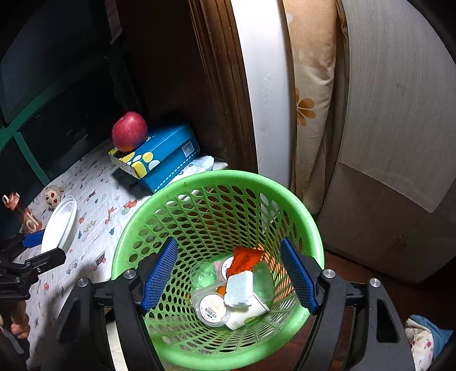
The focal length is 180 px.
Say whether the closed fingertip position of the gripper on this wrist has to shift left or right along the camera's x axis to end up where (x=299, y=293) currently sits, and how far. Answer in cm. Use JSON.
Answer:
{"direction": "right", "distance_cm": 3.6}

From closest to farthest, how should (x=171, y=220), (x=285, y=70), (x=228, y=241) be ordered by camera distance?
(x=171, y=220) → (x=228, y=241) → (x=285, y=70)

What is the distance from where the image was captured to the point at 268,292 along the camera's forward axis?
0.308 m

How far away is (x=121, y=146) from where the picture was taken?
0.319 metres

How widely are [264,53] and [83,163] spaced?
0.894m

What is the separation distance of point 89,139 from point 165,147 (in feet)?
2.326

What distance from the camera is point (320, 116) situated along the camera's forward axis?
0.450 meters

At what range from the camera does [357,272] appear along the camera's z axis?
2.017 ft

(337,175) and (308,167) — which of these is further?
(308,167)

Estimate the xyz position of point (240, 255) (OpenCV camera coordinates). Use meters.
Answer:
(0.028, 0.132, 0.362)

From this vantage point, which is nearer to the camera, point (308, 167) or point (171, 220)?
point (171, 220)

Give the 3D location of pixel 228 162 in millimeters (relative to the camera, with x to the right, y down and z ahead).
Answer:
(2, -70, 386)

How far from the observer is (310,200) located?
0.814 metres

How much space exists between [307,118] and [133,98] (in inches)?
33.77

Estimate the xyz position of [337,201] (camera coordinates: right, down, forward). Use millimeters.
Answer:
(374, 26, 514)

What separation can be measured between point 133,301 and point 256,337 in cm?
16.1

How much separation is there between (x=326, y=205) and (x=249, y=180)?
0.455m

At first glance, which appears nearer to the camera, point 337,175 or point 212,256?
point 212,256

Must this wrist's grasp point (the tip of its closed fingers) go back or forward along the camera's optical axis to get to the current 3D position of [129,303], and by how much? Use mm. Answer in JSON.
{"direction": "back", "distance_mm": 76}

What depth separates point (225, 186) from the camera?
28.1cm

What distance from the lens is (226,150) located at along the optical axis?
36.2cm

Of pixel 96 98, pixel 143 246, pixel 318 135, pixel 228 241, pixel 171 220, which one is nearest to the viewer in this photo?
pixel 143 246

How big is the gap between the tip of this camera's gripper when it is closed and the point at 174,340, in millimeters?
157

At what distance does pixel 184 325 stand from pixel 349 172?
1.767 feet

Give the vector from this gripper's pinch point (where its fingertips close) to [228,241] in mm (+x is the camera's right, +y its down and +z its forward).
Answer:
(3, 68, 253)

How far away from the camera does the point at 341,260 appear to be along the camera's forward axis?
2.238ft

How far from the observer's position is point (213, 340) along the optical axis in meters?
0.189
